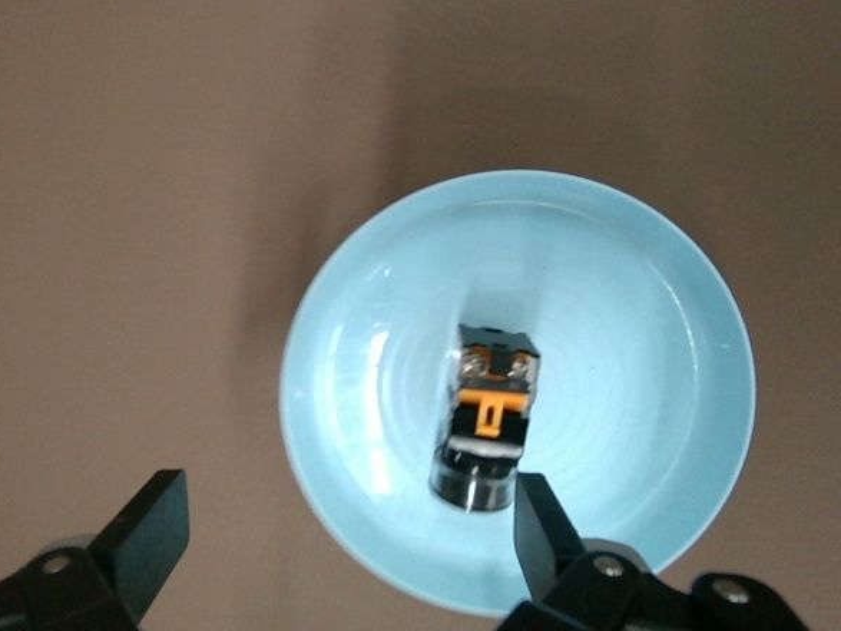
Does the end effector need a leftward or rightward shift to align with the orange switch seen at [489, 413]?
The orange switch seen at [489, 413] lies to the gripper's right.

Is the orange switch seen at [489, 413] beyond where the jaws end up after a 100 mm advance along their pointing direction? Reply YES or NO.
NO

